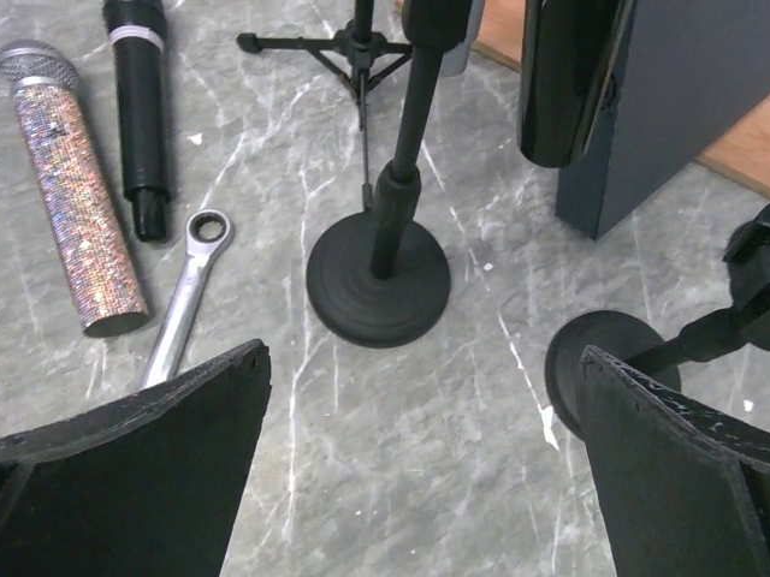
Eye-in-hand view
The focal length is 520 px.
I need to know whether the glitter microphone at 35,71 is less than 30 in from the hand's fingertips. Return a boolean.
True
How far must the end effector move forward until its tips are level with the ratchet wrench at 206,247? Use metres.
0.182 m.
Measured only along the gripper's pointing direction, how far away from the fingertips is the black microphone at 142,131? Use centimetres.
24.7 cm.
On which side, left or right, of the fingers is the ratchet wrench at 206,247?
Left.
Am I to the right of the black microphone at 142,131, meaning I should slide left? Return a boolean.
True
